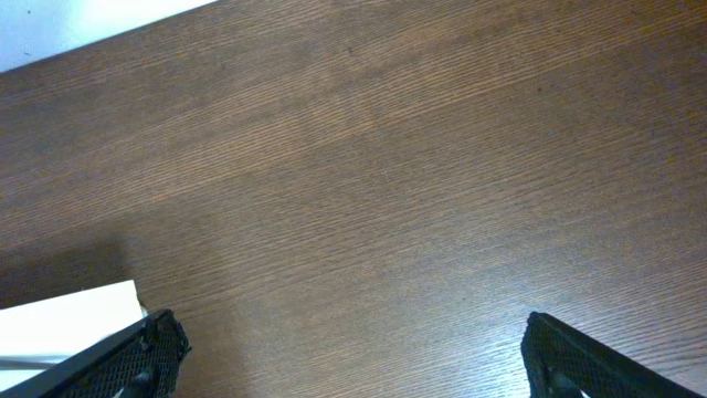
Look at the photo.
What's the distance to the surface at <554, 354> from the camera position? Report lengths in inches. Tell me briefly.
Roughly 3.2 in.
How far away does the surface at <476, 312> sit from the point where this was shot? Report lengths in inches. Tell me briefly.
Approximately 11.7 in.
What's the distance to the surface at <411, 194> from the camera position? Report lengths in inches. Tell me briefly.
Roughly 11.9 in.
